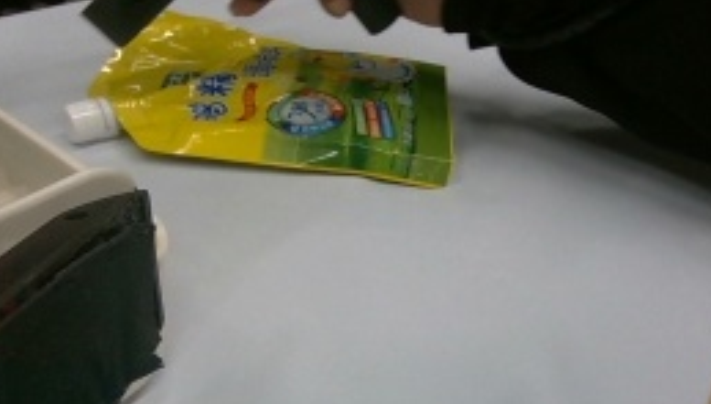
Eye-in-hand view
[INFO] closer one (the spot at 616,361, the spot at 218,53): The spot at 616,361.
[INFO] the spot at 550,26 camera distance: 286 millimeters.
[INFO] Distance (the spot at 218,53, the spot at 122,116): 94 millimeters.
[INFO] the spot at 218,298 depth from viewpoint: 231 millimeters.
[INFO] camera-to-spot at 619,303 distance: 244 millimeters.
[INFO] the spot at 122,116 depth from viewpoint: 311 millimeters.
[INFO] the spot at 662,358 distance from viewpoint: 222 millimeters.
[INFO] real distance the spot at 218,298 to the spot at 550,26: 200 millimeters.
